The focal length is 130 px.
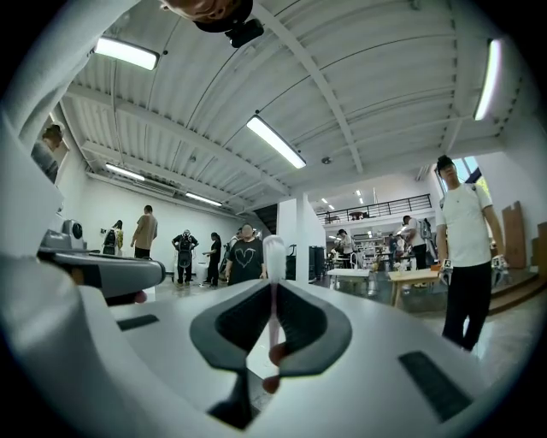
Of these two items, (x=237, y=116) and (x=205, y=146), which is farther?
(x=205, y=146)

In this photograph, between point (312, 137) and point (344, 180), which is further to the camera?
point (344, 180)

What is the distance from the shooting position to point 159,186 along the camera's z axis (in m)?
2.985

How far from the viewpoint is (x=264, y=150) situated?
2039 millimetres

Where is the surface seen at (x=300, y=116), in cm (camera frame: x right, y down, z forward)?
(33.3, -127.5, 138.6)

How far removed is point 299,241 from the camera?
2.699 metres

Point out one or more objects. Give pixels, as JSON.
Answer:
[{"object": "toothbrush", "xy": [273, 256]}]

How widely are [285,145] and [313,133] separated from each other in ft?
1.602

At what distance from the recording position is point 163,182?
118.07 inches

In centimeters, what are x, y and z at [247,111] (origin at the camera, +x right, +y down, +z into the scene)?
(-33.7, -132.4, 134.2)

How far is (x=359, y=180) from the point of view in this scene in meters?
2.150

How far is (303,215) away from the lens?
2.783 metres

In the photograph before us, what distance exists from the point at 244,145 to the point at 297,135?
2.845 ft

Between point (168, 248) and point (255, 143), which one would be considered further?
point (168, 248)

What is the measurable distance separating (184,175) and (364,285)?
14.561 ft

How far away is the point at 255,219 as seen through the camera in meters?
4.238

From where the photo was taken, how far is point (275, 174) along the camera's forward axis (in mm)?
2703

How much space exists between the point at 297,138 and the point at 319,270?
3062 millimetres
